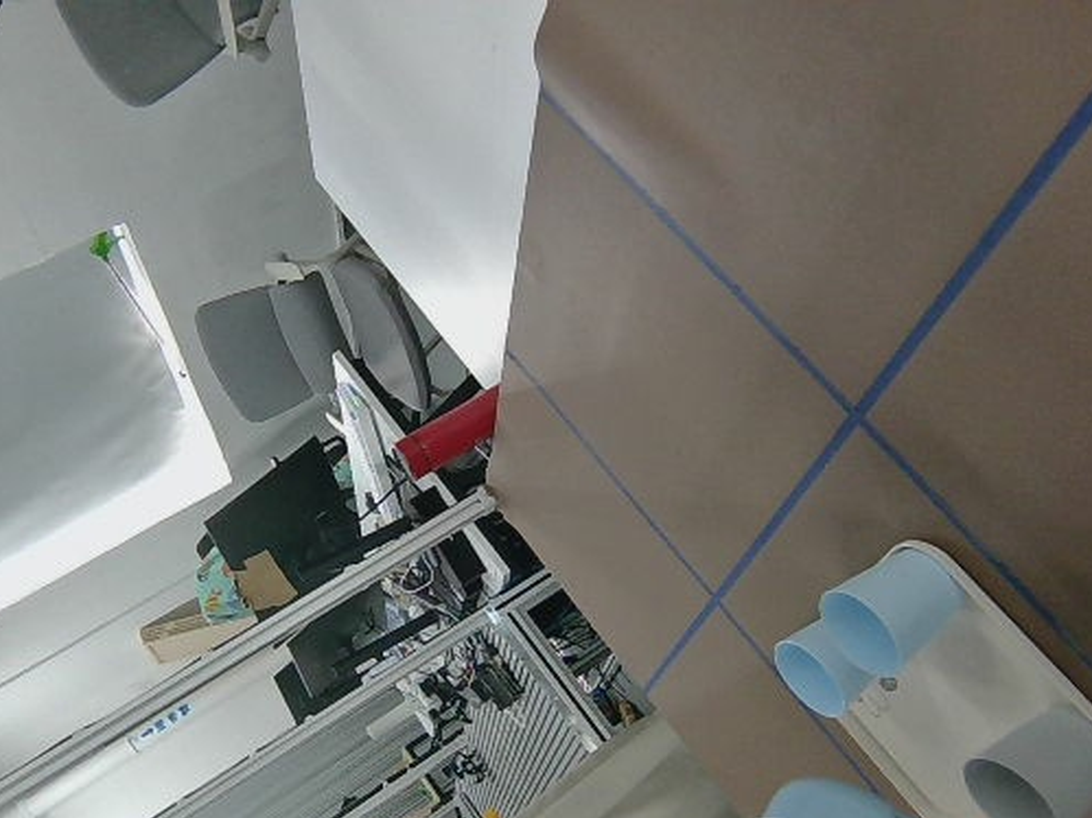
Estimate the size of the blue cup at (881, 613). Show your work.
Actual span ≈ 9.8 cm
Endpoints: (843, 652), (936, 560)
Span in pixels = sqrt((936 - 843)^2 + (652 - 560)^2) = 131 px
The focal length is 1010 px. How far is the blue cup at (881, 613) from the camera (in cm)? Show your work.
Depth = focal length * actual span / span in pixels = 1010 * 9.8 / 131 = 75.6 cm
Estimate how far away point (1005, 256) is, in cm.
57.6
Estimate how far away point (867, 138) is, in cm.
61.4
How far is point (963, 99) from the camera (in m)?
0.547
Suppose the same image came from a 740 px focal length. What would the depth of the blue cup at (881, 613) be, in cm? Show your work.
Depth = focal length * actual span / span in pixels = 740 * 9.8 / 131 = 55.4 cm
